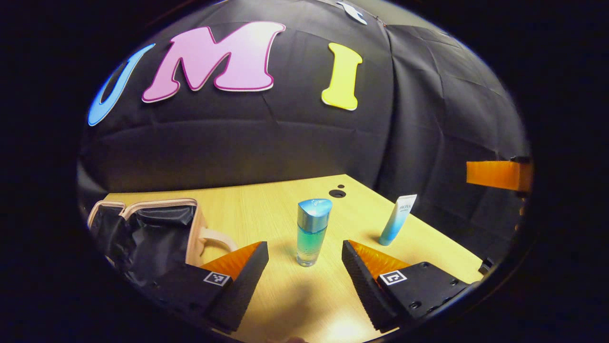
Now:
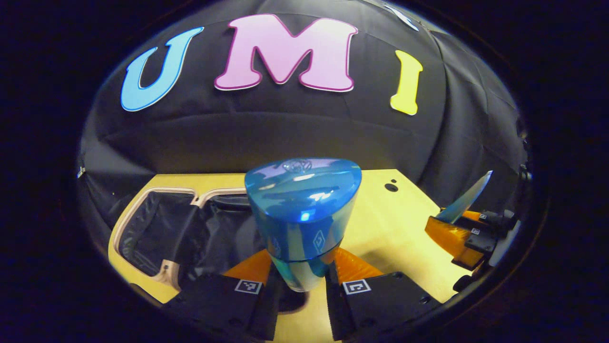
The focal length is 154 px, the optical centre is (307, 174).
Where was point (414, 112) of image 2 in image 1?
[354, 107]
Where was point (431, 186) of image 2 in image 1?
[390, 188]
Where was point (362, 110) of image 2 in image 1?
[286, 108]
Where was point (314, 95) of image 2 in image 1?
[232, 98]
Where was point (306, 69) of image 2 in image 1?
[221, 72]
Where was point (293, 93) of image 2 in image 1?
[211, 98]
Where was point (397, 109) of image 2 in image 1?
[331, 104]
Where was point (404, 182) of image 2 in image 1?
[354, 187]
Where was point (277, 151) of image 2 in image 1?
[201, 163]
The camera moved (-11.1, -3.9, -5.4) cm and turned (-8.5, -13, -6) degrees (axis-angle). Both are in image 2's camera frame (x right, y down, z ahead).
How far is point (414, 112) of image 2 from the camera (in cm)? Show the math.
In image 1: (354, 107)
Lens distortion: too large to triangulate
Estimated depth ≈ 43.9 cm
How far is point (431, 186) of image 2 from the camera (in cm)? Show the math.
In image 1: (390, 188)
Lens distortion: too large to triangulate
Estimated depth ≈ 59.7 cm
